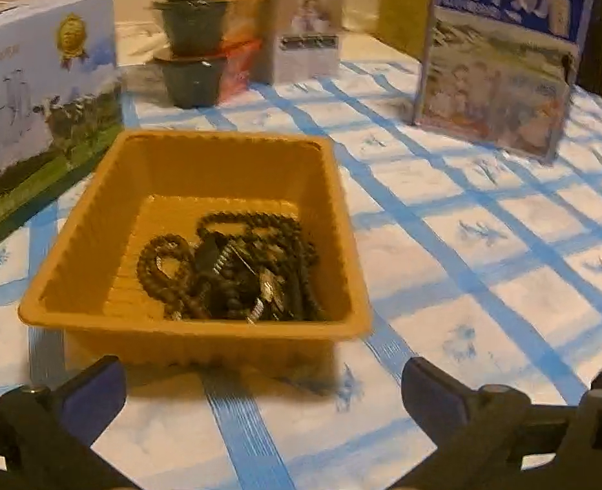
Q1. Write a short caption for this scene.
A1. A gripper approaches a yellow-orange tray of dark beaded jewellery on a blue-and-white checked tablecloth.

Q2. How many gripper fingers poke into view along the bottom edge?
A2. Two

Q3. quick q: the point at 175,228 farther from cam than the point at 187,19? Return a boolean.
A3. false

Q4. Can you estimate how far the point at 457,185 is from the shallow tan plastic tray at 83,249, in centimetres?
A4. 41.9 cm

Q5. Is the point at 201,15 more distant from the camera than 30 cm? Return a boolean.
A5. true

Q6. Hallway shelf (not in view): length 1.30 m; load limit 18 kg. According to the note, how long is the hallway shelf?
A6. The hallway shelf is 1.30 m long.

Q7. Say the depth of the shallow tan plastic tray at 83,249. Measure in centimetres.
A7. 32.9 cm

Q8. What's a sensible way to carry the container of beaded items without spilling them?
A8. Keep it level, holding the rim

